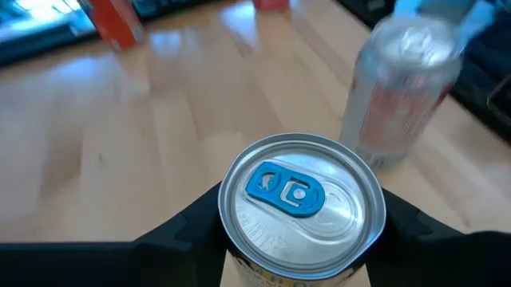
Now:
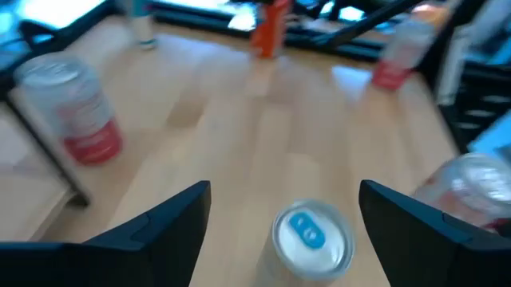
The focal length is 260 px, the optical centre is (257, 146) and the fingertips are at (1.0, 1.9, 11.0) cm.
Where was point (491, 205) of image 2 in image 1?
[431, 74]
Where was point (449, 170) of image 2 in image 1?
[366, 59]
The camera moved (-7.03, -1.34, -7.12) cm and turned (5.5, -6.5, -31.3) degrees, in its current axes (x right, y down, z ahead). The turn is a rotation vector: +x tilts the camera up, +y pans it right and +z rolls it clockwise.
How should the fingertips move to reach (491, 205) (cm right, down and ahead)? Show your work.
Same point in image 1: (431, 74)
Lens distortion: small, but the shift is too small to rely on once the turn is undone
Estimated depth ~ 21.7 cm
Right of the camera ~ 19.8 cm
Down from the camera ~ 5.0 cm
Offset = (right, down, depth) - fingertips = (19.8, 5.0, 21.7) - (1.0, 1.9, 11.0) = (18.8, 3.1, 10.7) cm
Between the fingers? no
